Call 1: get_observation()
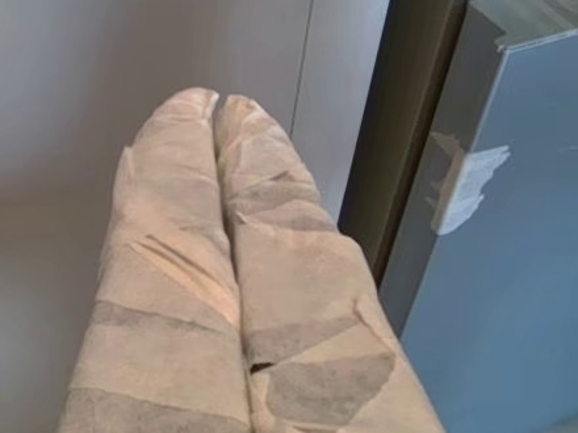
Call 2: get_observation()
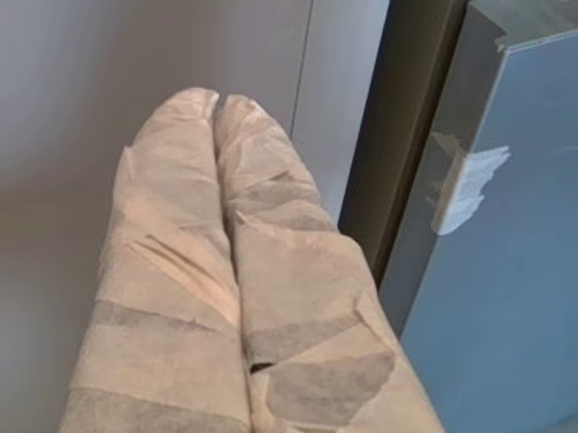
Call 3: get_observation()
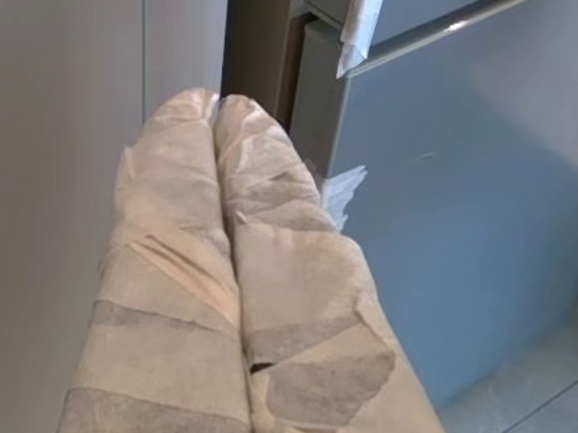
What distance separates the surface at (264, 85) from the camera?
The photo places the surface at (264, 85) at a depth of 25.2 inches.

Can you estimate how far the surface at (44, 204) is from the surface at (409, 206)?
A string stretched from the surface at (409, 206) to the surface at (44, 204) would measure 12.9 inches.

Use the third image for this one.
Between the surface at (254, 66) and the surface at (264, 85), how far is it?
Straight-line distance, the surface at (264, 85) to the surface at (254, 66): 0.7 inches.

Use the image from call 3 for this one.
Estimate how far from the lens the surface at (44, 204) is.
By my estimate, the surface at (44, 204) is 23.0 inches from the camera.

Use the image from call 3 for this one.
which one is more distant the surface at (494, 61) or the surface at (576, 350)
Of the surface at (494, 61) and the surface at (576, 350), the one sitting further away is the surface at (576, 350).

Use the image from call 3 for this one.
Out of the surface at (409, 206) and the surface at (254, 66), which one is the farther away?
Of the two, the surface at (409, 206) and the surface at (254, 66), the farther is the surface at (409, 206).

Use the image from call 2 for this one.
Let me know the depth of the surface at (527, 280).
The distance from the camera to the surface at (527, 280) is 35.1 inches.

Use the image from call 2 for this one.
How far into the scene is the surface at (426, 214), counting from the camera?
Along the camera's viewing axis, the surface at (426, 214) is 29.5 inches out.

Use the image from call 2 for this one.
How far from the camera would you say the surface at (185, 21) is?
Seen from the camera, the surface at (185, 21) lies at a depth of 21.7 inches.

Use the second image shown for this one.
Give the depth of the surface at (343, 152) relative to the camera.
The camera's distance to the surface at (343, 152) comes out to 29.2 inches.

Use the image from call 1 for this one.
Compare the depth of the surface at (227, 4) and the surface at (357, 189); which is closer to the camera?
Out of the surface at (227, 4) and the surface at (357, 189), closest to the camera is the surface at (227, 4).

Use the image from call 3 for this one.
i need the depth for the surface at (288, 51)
Along the camera's viewing axis, the surface at (288, 51) is 24.2 inches out.

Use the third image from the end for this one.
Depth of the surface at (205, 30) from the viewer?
Measured from the camera, the surface at (205, 30) is 22.3 inches away.

